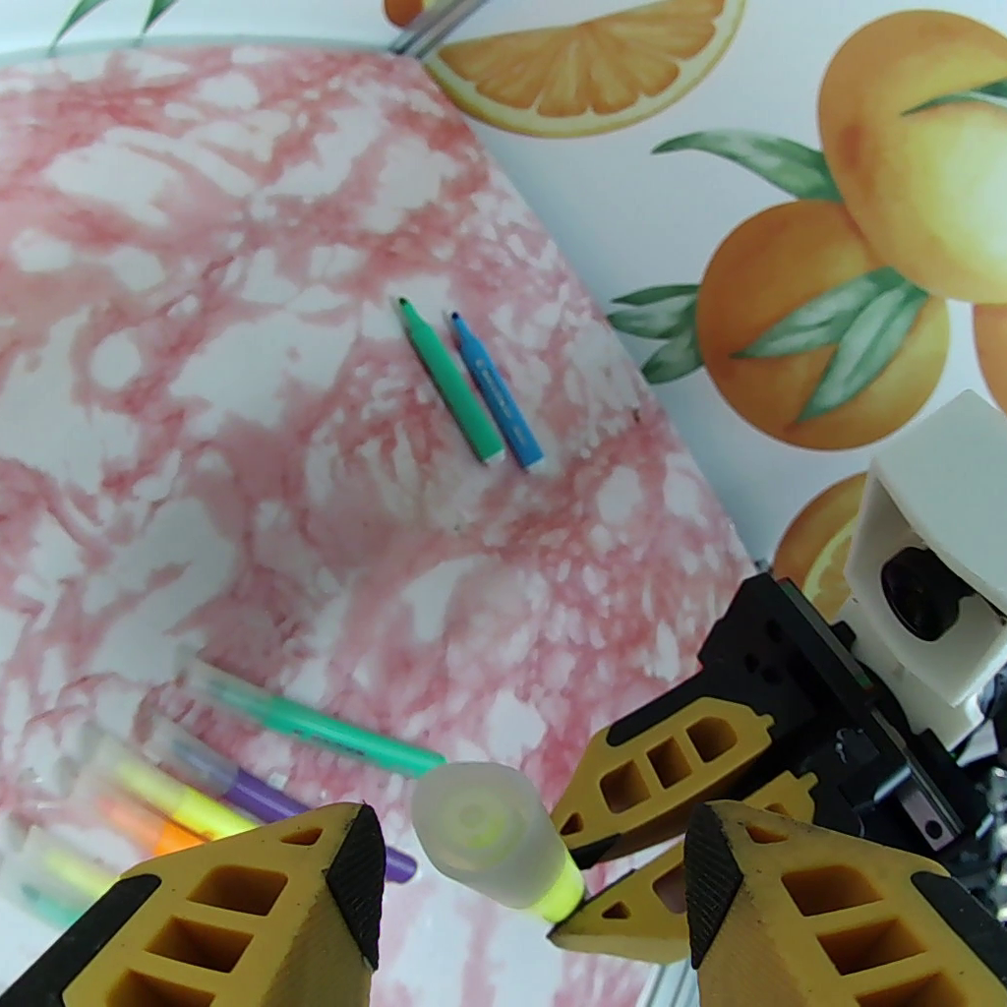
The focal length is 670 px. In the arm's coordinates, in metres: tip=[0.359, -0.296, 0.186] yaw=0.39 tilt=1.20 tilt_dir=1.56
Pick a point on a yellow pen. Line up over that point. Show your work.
Yellow pen: pixel (108, 756)
Going straight down, the gripper lands at: (168, 818)
Offset right in the image ≈ -0.024 m
Offset up in the image ≈ 0.018 m
Image right, in the arm's axes = (cos(yaw), sin(yaw)) = (cos(0.39), sin(0.39)) = (0.925, 0.380)
Image up, in the arm's axes = (-sin(yaw), cos(yaw)) = (-0.380, 0.925)
Move = offset right × image right + offset up × image up = -0.024 × (0.925, 0.380) + 0.018 × (-0.380, 0.925) = (-0.029, 0.008) m
Target = tip + move = (0.359, -0.296) + (-0.029, 0.008) = (0.330, -0.288) m
Distance to move = √((-0.029)² + 0.008²) = 0.030 m
Lined up before moving (within 0.02 m)? 0.030 ≥ 0.02, so no
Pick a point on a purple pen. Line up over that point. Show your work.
Purple pen: pixel (169, 746)
Going straight down, the gripper lands at: (168, 818)
Offset right in the image ≈ 0.000 m
Offset up in the image ≈ 0.028 m
Image right, in the arm's axes = (cos(yaw), sin(yaw)) = (cos(0.39), sin(0.39)) = (0.925, 0.380)
Image up, in the arm's axes = (-sin(yaw), cos(yaw)) = (-0.380, 0.925)
Move = offset right × image right + offset up × image up = 0.000 × (0.925, 0.380) + 0.028 × (-0.380, 0.925) = (-0.011, 0.026) m
Target = tip + move = (0.359, -0.296) + (-0.011, 0.026) = (0.348, -0.270) m
Distance to move = √((-0.011)² + 0.026²) = 0.028 m
Lined up before moving (within 0.02 m)? 0.028 ≥ 0.02, so no
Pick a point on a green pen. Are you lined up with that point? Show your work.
Green pen: pixel (471, 417)
Going straight down, the gripper lands at: (168, 818)
Offset right in the image ≈ 0.139 m
Offset up in the image ≈ 0.254 m
Image right, in the arm's axes = (cos(yaw), sin(yaw)) = (cos(0.39), sin(0.39)) = (0.925, 0.380)
Image up, in the arm's axes = (-sin(yaw), cos(yaw)) = (-0.380, 0.925)
Move = offset right × image right + offset up × image up = 0.139 × (0.925, 0.380) + 0.254 × (-0.380, 0.925) = (0.032, 0.288) m
Target = tip + move = (0.359, -0.296) + (0.032, 0.288) = (0.391, -0.008) m
Distance to move = √(0.032² + 0.288²) = 0.290 m
Lined up (within 0.02 m)? 0.290 ≥ 0.02, so no
